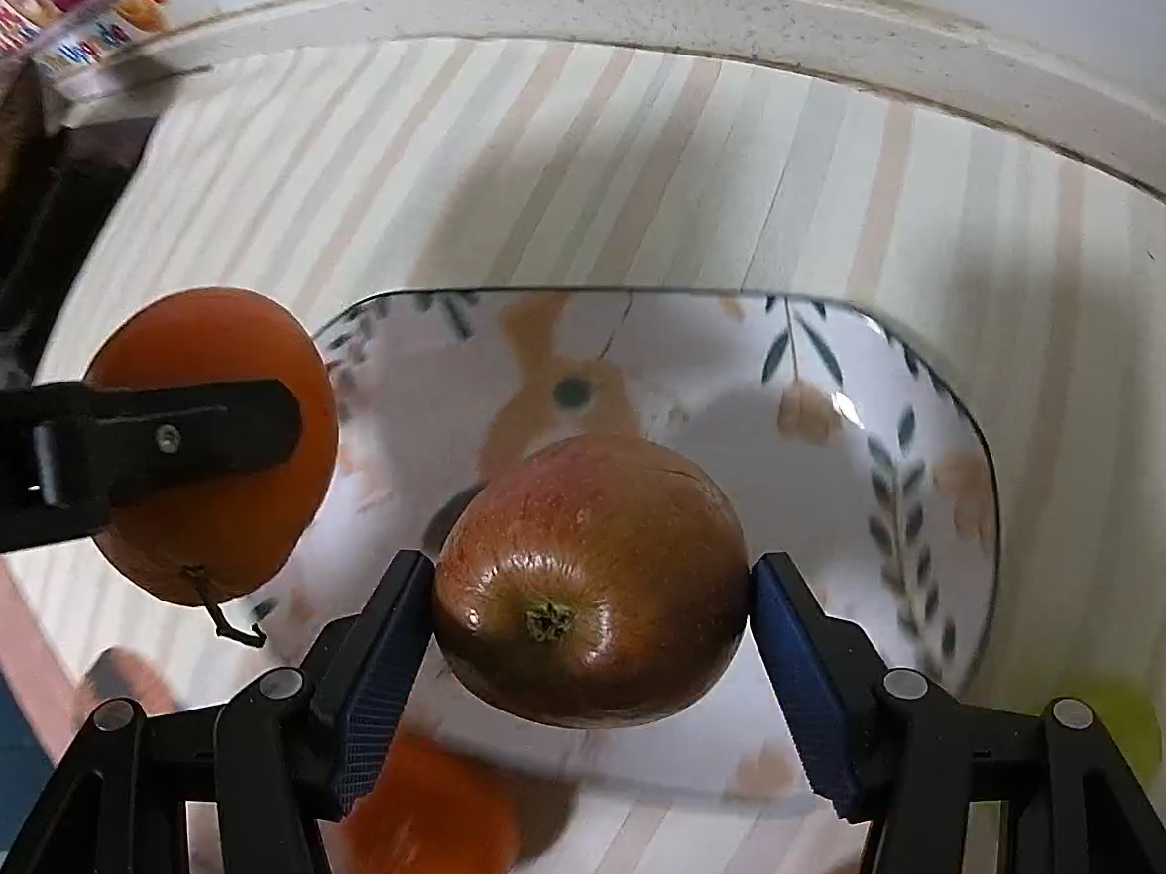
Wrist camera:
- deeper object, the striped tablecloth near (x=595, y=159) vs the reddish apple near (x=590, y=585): the striped tablecloth
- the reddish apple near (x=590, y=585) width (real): 2.2 inches
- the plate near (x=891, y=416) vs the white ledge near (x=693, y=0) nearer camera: the plate
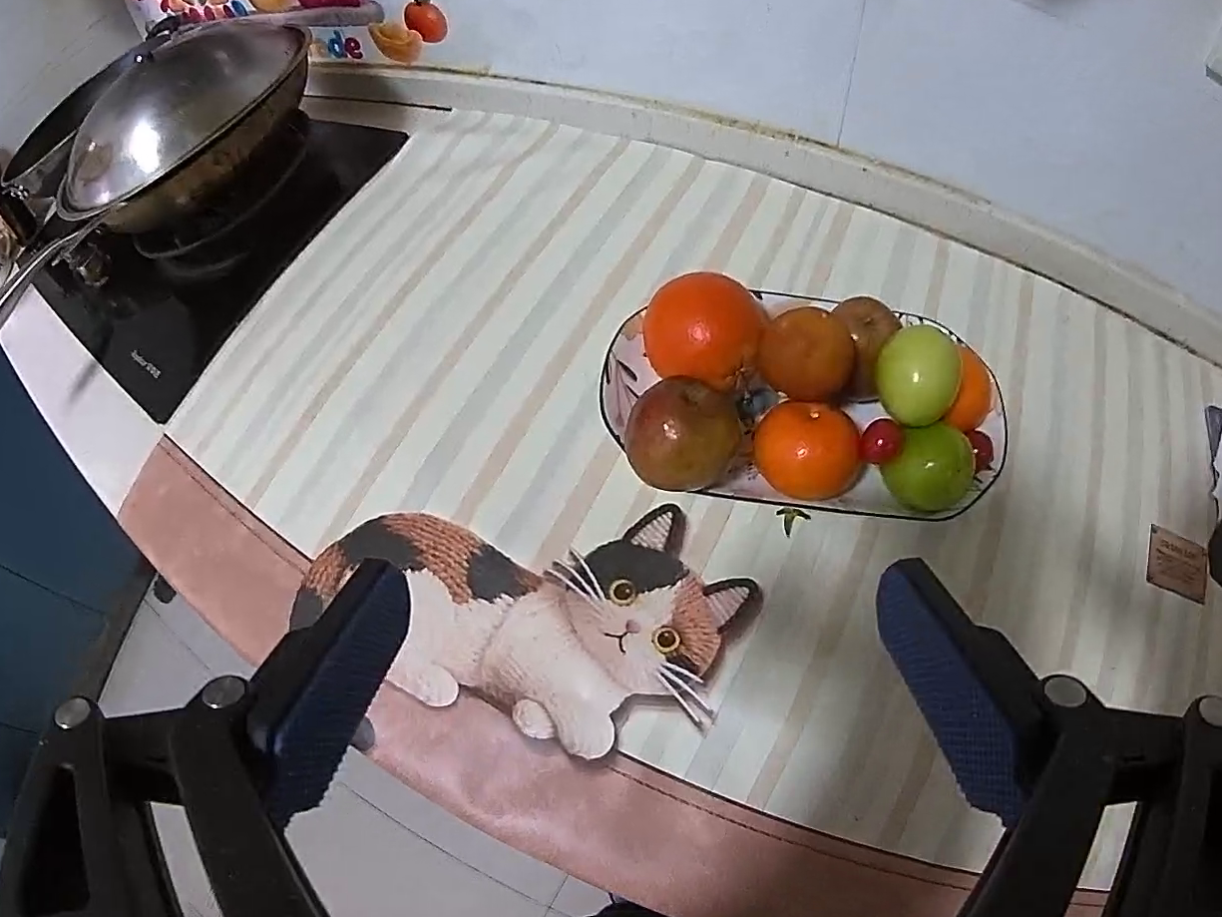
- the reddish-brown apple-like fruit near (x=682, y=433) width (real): 2.7 inches
